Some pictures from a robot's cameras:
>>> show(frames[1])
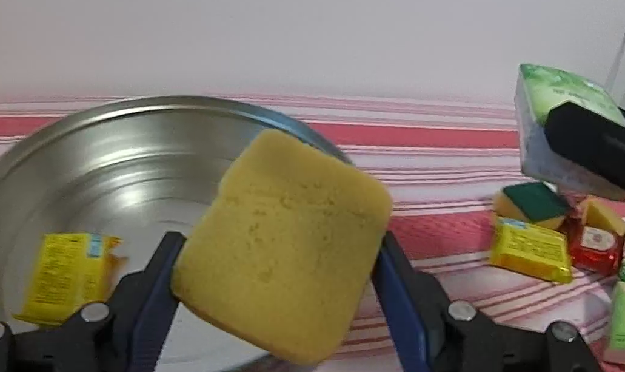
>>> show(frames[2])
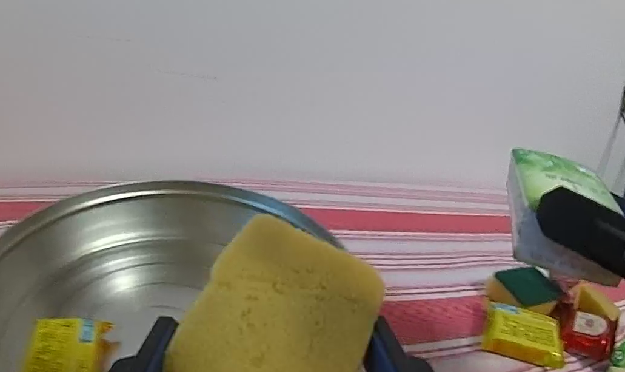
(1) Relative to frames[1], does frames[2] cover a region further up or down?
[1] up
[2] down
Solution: [1] up
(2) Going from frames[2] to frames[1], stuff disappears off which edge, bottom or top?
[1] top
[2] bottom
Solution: [1] top
